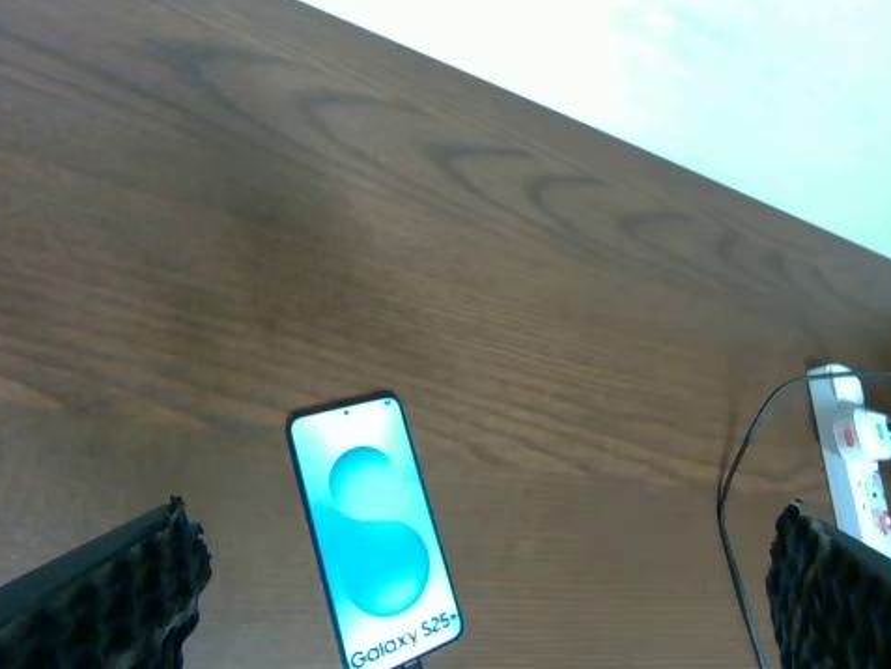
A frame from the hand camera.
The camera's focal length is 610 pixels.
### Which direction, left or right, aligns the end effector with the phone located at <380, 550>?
left

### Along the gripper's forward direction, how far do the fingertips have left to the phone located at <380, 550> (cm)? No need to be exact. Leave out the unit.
20

